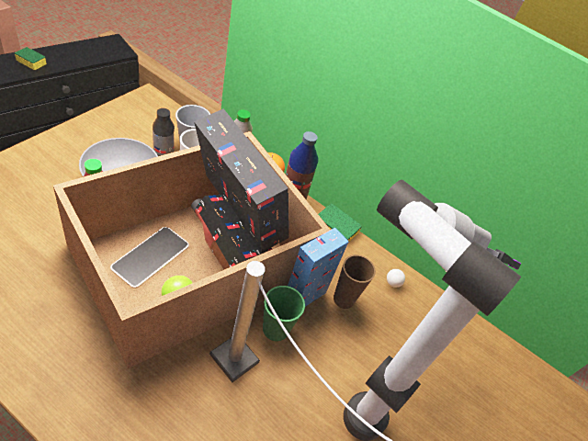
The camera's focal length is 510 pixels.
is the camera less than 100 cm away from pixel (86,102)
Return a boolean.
false
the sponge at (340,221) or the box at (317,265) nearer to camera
The box is closer.
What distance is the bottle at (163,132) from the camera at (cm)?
About 116.7 cm from the camera.
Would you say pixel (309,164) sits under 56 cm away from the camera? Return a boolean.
false
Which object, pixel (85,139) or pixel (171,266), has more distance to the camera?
Pixel (85,139), I'd say.
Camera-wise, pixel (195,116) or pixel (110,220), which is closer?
It's pixel (110,220).
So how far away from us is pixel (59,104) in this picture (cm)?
Approximately 200.7 cm.
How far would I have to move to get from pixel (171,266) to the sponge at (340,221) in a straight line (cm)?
About 39.2 cm.
